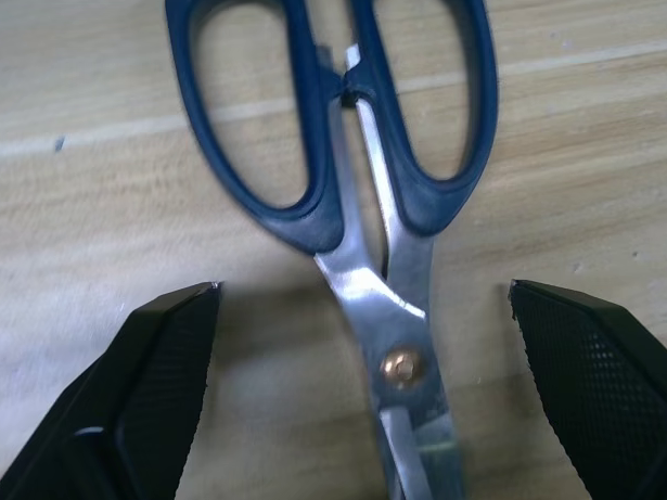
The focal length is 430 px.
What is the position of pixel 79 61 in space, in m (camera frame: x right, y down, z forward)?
(-0.066, -0.049, 0.111)

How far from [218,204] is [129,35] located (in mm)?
52

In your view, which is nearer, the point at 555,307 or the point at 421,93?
the point at 555,307

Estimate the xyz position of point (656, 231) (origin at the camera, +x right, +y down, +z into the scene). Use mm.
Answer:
(91, -5, 120)

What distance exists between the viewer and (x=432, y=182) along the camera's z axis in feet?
0.35

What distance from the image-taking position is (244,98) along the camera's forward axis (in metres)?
0.11

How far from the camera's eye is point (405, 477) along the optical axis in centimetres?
9.7

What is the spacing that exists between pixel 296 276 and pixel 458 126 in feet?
0.20

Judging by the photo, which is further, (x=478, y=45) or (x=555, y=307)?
(x=478, y=45)

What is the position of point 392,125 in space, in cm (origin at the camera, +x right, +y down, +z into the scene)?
(1.5, -3.2, 10.9)

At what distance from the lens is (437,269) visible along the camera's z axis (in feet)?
0.36

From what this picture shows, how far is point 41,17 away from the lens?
4.40 inches

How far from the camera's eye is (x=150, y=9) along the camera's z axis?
0.11 metres

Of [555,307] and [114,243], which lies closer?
[555,307]

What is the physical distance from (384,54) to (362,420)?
3.72 inches

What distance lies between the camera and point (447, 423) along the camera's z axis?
99 mm

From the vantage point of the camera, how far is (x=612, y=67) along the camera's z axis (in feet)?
0.42

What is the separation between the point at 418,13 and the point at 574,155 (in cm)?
6.0

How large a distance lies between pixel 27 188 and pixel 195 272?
4.7cm

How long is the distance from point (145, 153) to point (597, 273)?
12.4 cm

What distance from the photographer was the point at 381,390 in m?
0.10
